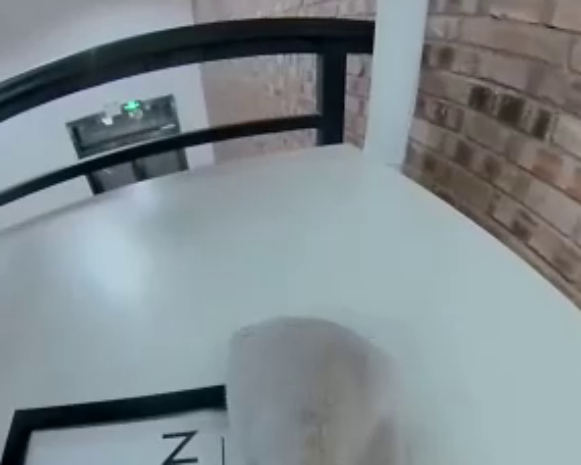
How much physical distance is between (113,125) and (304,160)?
194.02 inches

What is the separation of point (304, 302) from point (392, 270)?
8.2 cm

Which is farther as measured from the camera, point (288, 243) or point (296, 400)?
point (288, 243)

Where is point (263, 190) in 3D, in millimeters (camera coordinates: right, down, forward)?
(-32, -51, 382)

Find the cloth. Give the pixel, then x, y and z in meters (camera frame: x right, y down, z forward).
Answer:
(292,427), at (0.000, 0.069, 0.094)

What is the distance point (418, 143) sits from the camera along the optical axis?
29.82 inches

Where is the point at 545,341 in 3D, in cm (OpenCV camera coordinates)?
(18.9, 6.7, 17.5)

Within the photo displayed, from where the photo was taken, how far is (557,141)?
41.8cm

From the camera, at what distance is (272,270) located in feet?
0.816

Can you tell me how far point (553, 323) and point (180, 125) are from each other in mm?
4954

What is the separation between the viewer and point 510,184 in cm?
52.0

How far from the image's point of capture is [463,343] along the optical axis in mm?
178

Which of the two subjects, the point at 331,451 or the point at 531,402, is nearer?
the point at 331,451

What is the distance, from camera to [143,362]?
0.577 ft

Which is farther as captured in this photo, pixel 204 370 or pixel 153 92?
pixel 153 92

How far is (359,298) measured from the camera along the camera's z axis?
21.7 centimetres

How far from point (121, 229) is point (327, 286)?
242mm

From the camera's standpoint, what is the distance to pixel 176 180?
0.432 m
